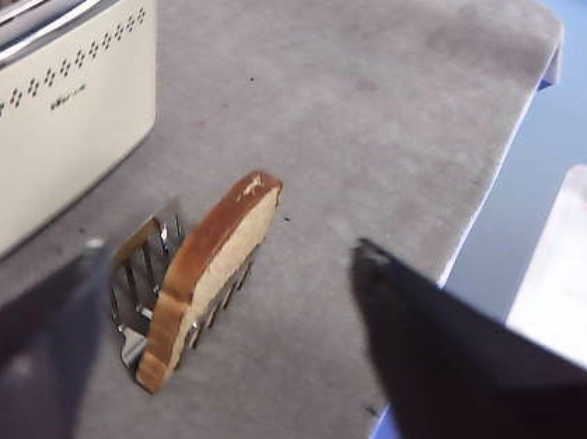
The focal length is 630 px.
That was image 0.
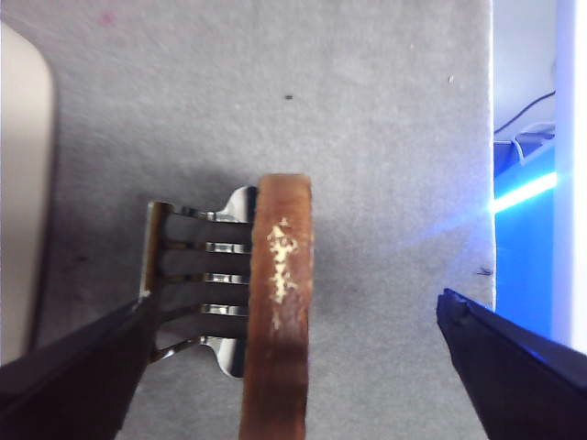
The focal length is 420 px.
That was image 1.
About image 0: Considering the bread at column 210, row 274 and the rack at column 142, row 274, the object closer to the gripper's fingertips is the bread.
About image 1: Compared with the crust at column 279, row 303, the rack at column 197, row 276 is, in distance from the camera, farther.
